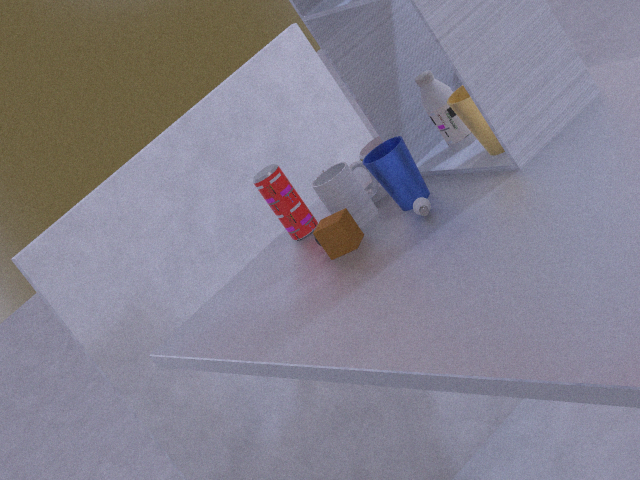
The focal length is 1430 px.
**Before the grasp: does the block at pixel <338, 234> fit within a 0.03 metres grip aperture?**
No.

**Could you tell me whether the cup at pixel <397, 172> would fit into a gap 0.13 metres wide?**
Yes.

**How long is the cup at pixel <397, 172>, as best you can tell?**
Approx. 0.11 metres.

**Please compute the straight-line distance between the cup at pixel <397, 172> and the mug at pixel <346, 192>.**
Approx. 0.12 metres.

